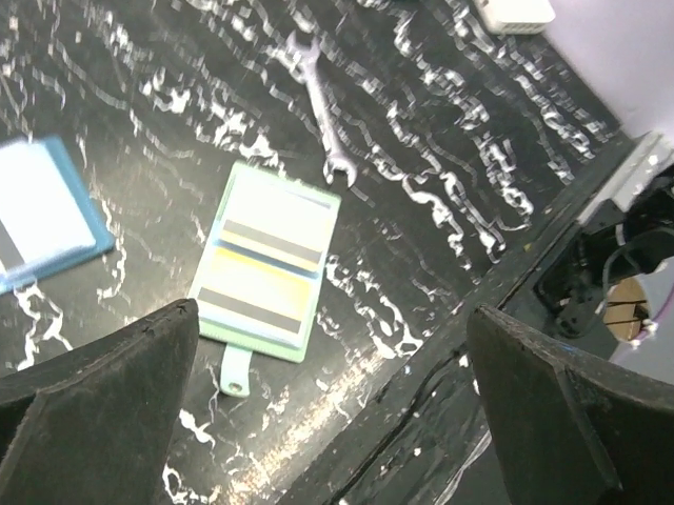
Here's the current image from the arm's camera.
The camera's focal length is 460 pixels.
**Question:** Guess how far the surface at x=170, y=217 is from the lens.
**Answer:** Its depth is about 0.380m.

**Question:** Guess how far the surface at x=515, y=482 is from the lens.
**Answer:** Its depth is about 0.110m.

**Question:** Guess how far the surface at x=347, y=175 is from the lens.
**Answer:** Its depth is about 0.456m.

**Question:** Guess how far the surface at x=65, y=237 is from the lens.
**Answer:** Its depth is about 0.333m.

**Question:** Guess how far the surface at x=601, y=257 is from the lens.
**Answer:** Its depth is about 0.507m.

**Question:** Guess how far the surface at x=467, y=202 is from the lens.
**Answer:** Its depth is about 0.503m.

